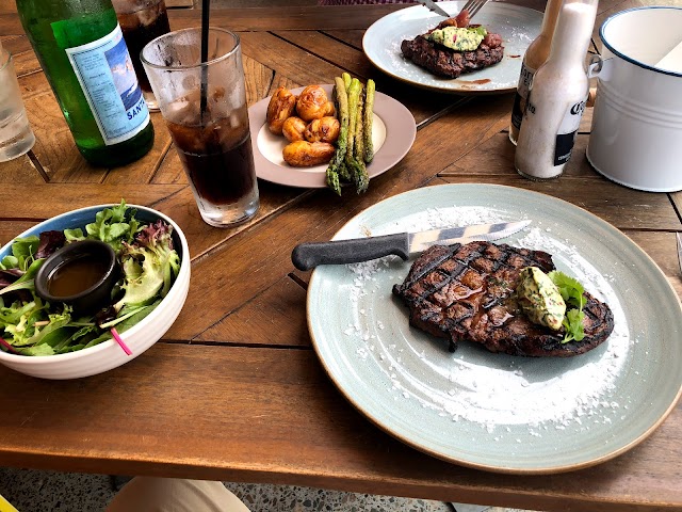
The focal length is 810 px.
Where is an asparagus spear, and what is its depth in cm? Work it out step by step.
Location: (341, 142)
Edge pixels: (337, 193), (342, 79)
Span in pixels = sqrt((342 - 337)**2 + (193 - 79)**2) = 114 px
Actual span ~ 11.1 cm
Depth = focal length * actual span / span in pixels = 810 * 11.1 / 114 = 78.9 cm
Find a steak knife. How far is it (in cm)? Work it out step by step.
Location: (395, 244)
Edge pixels: (291, 259), (530, 221)
Span in pixels = sqrt((530 - 291)**2 + (259 - 221)**2) = 242 px
Actual span ~ 20.6 cm
Depth = focal length * actual span / span in pixels = 810 * 20.6 / 242 = 69.0 cm
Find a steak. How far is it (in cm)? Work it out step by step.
Location: (489, 300)
Edge pixels: (408, 276), (606, 336)
Span in pixels = sqrt((606 - 408)**2 + (336 - 276)**2) = 207 px
Actual span ~ 16.7 cm
Depth = focal length * actual span / span in pixels = 810 * 16.7 / 207 = 65.3 cm
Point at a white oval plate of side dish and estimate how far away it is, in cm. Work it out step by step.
Location: (314, 176)
Edge pixels: (255, 155), (415, 131)
Span in pixels = sqrt((415 - 255)**2 + (155 - 131)**2) = 162 px
Actual span ~ 16.7 cm
Depth = focal length * actual span / span in pixels = 810 * 16.7 / 162 = 83.5 cm
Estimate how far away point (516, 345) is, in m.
0.614
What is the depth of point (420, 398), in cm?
60.0
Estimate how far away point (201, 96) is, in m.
0.701
